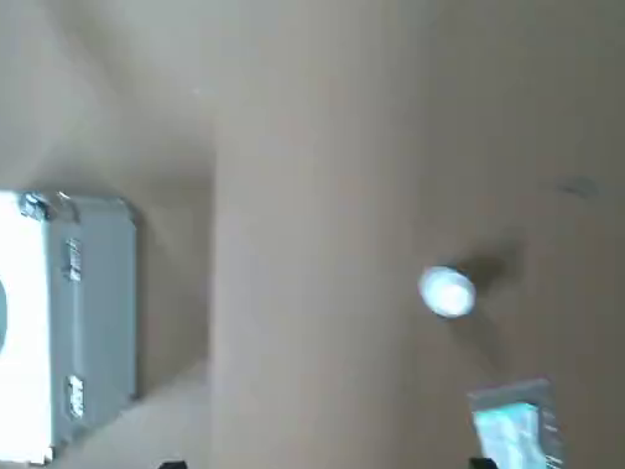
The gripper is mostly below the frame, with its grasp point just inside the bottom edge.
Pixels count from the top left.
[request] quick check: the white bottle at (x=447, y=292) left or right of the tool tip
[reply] The white bottle at (x=447, y=292)? right.
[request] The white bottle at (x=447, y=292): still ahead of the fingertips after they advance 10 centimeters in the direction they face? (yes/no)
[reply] yes
